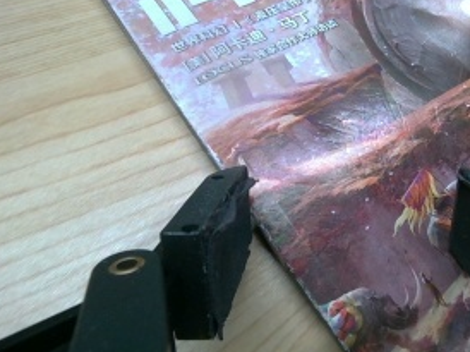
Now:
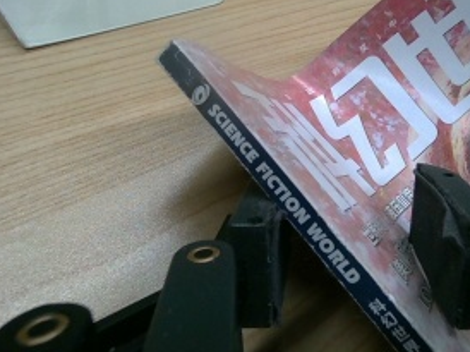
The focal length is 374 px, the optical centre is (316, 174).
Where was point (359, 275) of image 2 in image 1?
moved
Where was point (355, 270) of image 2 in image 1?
moved
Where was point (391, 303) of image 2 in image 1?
moved
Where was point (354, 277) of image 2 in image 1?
moved
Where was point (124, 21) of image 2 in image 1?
out of view
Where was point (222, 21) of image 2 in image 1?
out of view
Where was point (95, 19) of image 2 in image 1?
out of view
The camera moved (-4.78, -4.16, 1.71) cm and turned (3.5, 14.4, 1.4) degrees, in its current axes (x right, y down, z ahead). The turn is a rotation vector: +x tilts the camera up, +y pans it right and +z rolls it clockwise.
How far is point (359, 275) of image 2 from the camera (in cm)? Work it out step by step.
Match in image 1: it moved, so can't triangulate
Depth by eye ≈ 7.8 cm
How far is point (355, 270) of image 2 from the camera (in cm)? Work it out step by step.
Match in image 1: it moved, so can't triangulate
Depth by eye ≈ 7.9 cm
